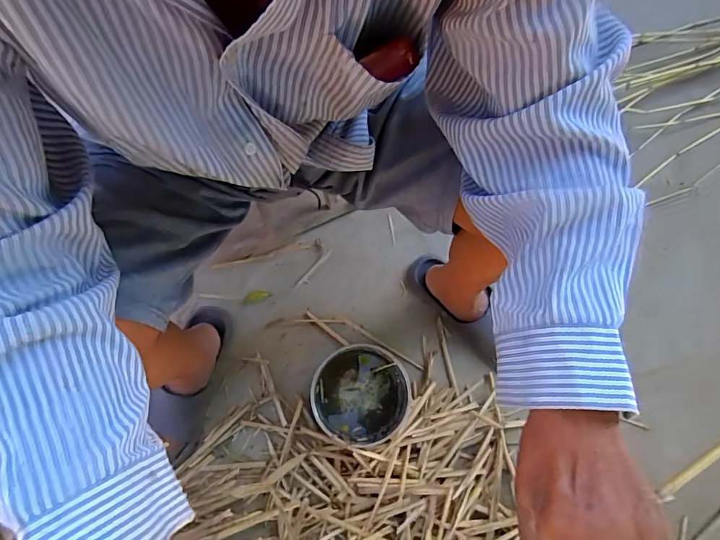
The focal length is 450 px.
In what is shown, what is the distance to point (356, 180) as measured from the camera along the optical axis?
54.6 cm

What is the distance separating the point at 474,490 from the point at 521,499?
482 mm

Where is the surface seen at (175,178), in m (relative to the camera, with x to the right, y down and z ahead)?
(-0.194, -0.096, 0.472)

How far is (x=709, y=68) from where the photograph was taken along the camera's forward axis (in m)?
1.080

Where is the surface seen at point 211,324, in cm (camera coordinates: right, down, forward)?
(-26.7, 9.8, 81.1)

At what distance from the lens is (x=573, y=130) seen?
32.0 centimetres

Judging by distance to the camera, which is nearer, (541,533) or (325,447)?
(541,533)

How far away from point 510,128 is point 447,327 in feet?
1.850

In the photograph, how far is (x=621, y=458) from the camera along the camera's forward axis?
29.2cm

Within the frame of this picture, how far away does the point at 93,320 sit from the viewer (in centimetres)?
31.5

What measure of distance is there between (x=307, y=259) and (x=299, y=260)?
16 mm

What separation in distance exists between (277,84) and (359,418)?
60.3 cm

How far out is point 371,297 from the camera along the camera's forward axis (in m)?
0.878

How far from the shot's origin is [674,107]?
1.053 meters

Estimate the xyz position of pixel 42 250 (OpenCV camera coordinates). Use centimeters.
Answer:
(-20.7, -1.2, 29.2)

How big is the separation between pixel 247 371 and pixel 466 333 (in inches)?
16.27

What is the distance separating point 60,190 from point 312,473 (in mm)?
598

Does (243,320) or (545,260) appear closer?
(545,260)

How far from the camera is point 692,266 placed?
1.205 m

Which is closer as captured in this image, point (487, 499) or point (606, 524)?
point (606, 524)

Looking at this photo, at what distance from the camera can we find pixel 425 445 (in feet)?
2.501

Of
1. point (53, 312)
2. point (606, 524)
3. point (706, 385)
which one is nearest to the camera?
point (606, 524)

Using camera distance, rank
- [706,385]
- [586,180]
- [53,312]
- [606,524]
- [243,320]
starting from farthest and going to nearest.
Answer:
[706,385] > [243,320] > [586,180] > [53,312] > [606,524]
